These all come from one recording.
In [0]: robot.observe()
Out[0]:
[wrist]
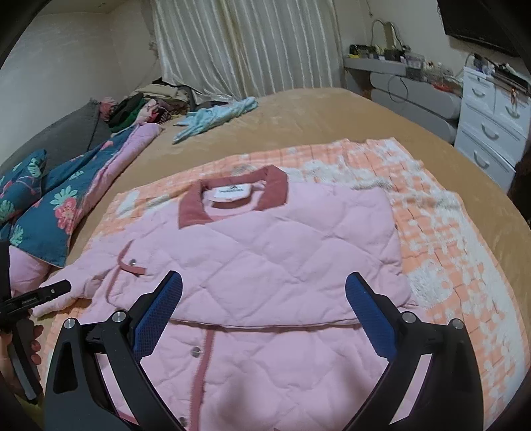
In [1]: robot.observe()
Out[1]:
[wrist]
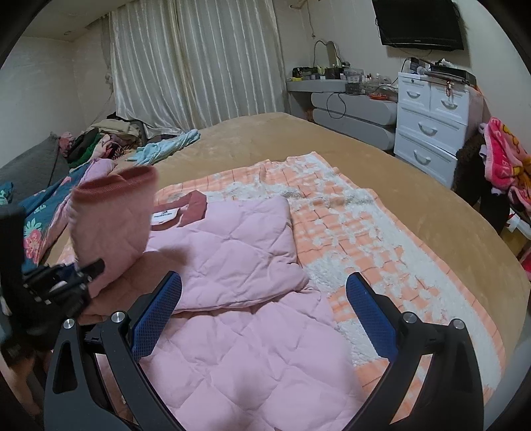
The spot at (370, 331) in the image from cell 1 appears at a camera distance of 7 centimeters.
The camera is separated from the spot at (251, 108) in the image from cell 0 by 106 centimeters.
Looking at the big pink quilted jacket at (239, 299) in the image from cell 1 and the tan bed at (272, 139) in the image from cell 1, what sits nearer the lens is the big pink quilted jacket.
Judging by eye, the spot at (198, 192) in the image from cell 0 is 42 centimeters from the camera.
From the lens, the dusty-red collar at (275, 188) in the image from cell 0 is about 38 centimeters away.
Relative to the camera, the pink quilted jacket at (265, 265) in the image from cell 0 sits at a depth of 24 centimeters.
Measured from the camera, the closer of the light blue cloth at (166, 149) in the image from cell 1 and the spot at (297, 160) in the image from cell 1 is the spot at (297, 160) in the image from cell 1.
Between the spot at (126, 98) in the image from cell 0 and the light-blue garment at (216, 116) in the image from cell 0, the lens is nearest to the light-blue garment at (216, 116) in the image from cell 0.
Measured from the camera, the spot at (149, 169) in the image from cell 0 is 74 centimeters away.
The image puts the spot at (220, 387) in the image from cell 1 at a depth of 16 centimeters.
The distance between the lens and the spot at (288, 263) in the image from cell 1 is 28 centimeters.
